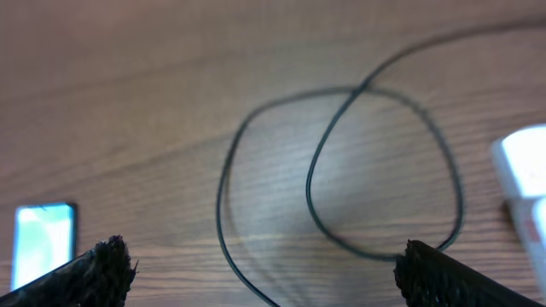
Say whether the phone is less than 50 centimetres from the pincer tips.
yes
